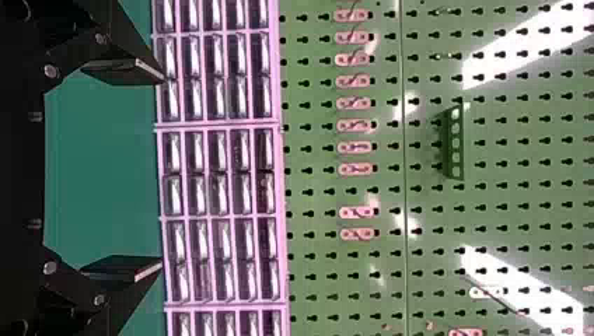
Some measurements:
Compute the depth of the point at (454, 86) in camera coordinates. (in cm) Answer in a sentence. The camera is separated from the point at (454, 86) by 68.4 cm.
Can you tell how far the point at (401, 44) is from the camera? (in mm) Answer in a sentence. Seen from the camera, the point at (401, 44) lies at a depth of 684 mm.
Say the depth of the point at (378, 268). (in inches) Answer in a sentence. The estimated depth of the point at (378, 268) from the camera is 27.6 in.
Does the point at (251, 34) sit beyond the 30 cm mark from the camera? yes
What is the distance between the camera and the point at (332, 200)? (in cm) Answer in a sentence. The point at (332, 200) has a depth from the camera of 69.9 cm.
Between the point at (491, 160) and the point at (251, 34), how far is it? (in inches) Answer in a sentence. Going straight from the point at (251, 34) to the point at (491, 160) covers 23.1 in.
